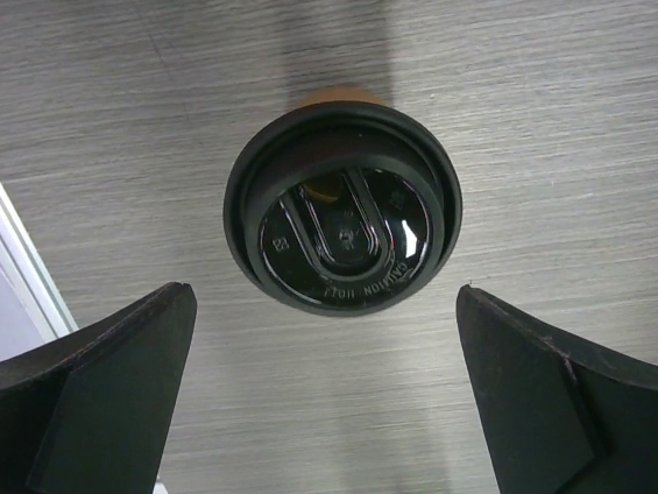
the point at <58, 75> depth (centimetres): 23.3
the point at <353, 210> depth value (centimetres): 15.5
the point at <471, 355> camera depth (centimetres): 13.5
